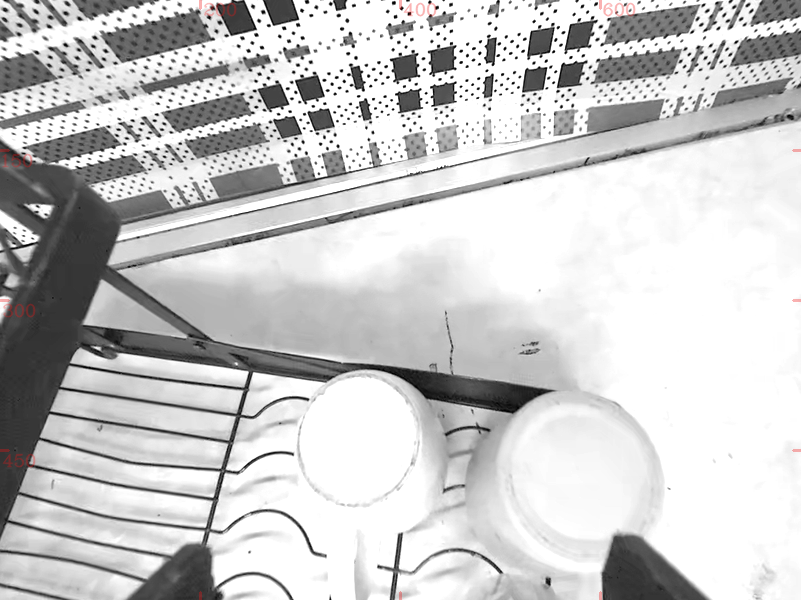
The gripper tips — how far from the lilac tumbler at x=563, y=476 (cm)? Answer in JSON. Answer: {"value_cm": 10.4}
